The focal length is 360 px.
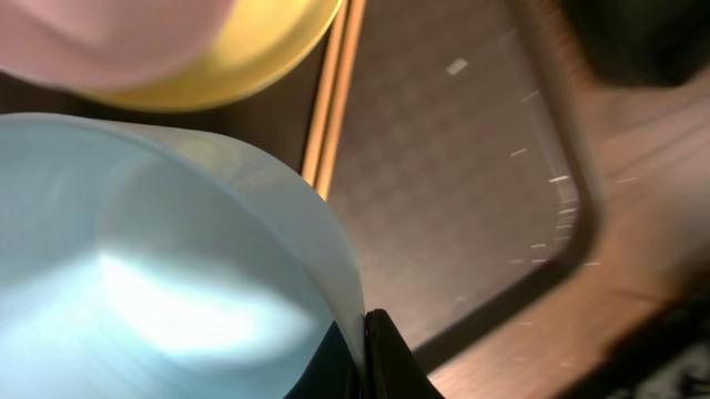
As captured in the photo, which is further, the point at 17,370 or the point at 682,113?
the point at 682,113

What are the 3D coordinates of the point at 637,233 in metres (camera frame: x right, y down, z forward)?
(0.215, 0.025, 0.274)

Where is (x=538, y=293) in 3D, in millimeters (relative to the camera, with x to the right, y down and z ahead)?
(130, 67, 258)

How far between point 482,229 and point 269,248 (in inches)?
6.52

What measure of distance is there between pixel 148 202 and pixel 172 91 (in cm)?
8.8

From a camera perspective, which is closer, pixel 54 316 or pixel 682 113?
pixel 54 316

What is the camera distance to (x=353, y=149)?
21.3 centimetres

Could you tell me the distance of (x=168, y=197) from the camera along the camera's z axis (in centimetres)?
11.5

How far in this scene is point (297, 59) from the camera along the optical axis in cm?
19.0

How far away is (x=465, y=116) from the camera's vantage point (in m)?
0.228

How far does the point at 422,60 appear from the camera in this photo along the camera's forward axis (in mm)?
216

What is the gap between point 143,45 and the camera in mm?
178

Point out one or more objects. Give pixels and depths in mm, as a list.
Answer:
- light blue bowl [145,266]: 122 mm

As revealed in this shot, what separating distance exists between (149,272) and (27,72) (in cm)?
12.2

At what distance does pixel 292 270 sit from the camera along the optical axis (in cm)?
12.0

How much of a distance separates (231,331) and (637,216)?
29.9cm

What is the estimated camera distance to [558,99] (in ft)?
0.793

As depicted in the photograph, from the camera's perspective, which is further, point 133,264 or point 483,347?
point 483,347
